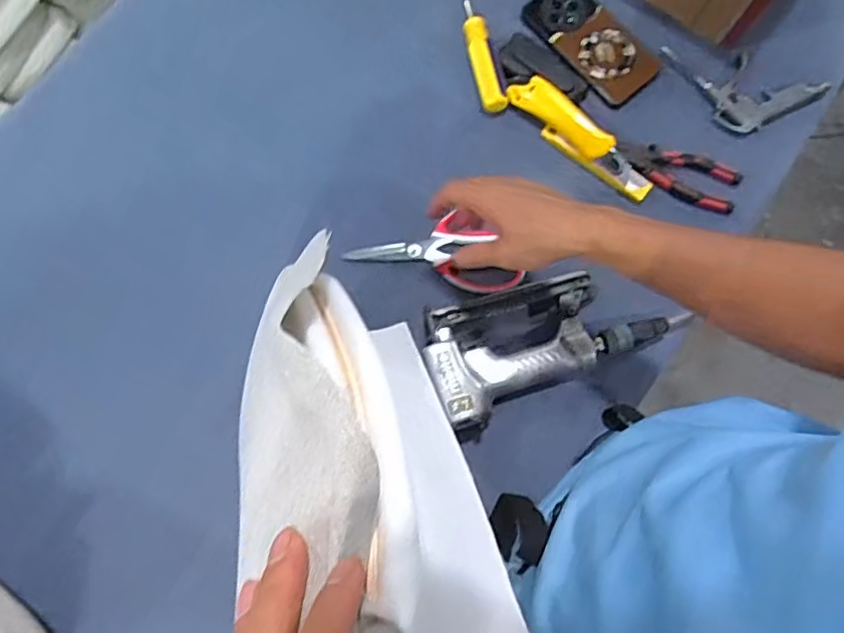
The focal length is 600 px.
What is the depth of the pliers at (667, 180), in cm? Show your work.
Edge pixels: (619, 141), (733, 186)
Real size parallel to the image plane: about 13.5 cm
Size in pixels = sqrt((733 - 619)^2 + (186 - 141)^2) = 123 px
Depth = focal length * real size / size in pixels = 600 * 13.5 / 123 = 65.9 cm
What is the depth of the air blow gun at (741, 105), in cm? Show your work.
Edge pixels: (660, 52), (830, 90)
Real size parallel to the image plane: about 19.0 cm
Size in pixels = sqrt((830 - 660)^2 + (90 - 52)^2) = 174 px
Depth = focal length * real size / size in pixels = 600 * 19.0 / 174 = 65.5 cm
